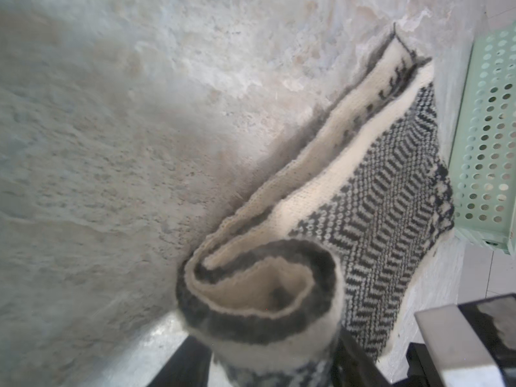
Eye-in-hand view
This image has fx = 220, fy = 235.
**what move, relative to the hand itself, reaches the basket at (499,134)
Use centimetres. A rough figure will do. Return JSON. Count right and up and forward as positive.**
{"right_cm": 34, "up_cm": 2, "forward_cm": 27}

